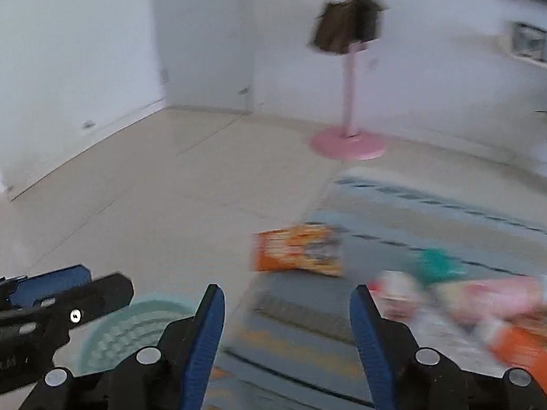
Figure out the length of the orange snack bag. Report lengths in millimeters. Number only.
107
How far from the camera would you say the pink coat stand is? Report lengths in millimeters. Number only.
1433
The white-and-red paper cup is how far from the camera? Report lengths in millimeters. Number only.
323
